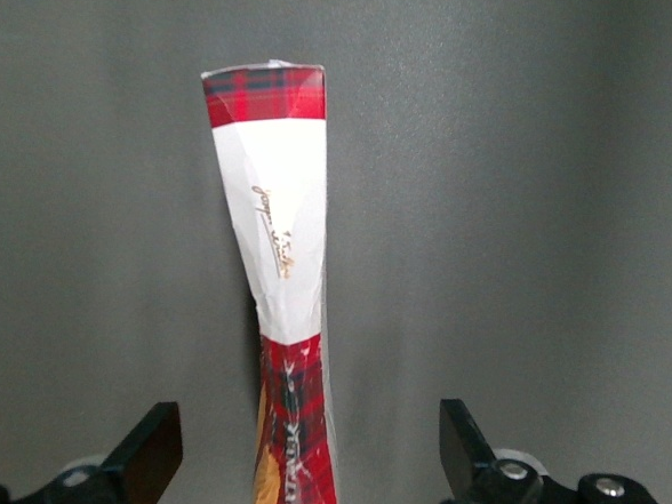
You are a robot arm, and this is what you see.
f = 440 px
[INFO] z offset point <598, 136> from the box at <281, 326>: 10.6 cm
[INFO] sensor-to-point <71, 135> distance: 24.3 cm
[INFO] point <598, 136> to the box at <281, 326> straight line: 21.8 cm
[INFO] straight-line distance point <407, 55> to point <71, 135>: 18.9 cm
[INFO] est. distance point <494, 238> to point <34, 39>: 27.2 cm
